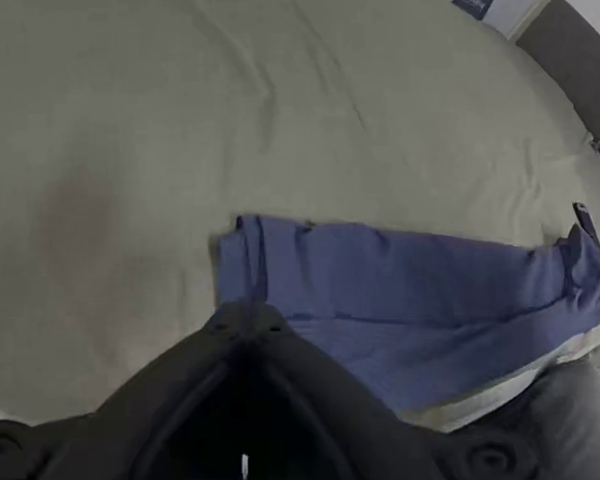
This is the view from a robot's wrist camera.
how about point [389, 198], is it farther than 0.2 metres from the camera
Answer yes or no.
Yes.
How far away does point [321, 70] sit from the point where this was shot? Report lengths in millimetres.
394 millimetres.
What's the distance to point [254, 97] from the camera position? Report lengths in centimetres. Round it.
32 centimetres.
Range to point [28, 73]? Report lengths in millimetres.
209 millimetres.
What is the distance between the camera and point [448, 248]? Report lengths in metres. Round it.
0.37 metres.
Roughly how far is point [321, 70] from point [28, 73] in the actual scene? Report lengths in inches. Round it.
13 inches.
